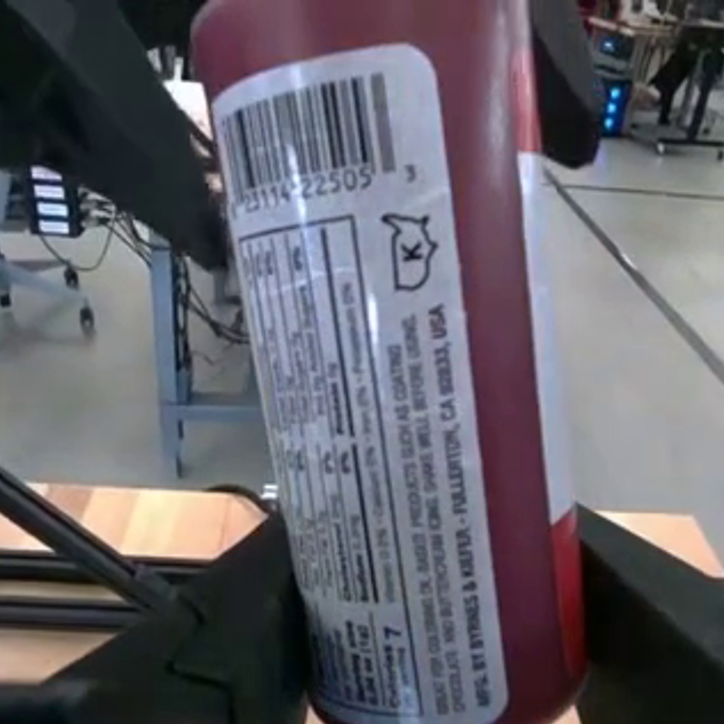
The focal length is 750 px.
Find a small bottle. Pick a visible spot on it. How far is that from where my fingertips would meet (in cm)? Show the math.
Where the fingertips would meet: at (443, 533), depth ≈ 10.9 cm
Small bottle: at (370, 92), depth ≈ 6.7 cm
Forward = object depth - fingertip depth = 6.7 - 10.9 = -4.2 cm
Right of the fingertips ≈ -1.1 cm
Down from the fingertips ≈ -4.7 cm
Total distance = √(forward² + right² + down²) = √((-4.2)² + (-1.1)² + (-4.7)²) = 6.4 cm
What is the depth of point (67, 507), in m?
0.751
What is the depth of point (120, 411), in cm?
234.3
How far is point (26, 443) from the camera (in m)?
2.168
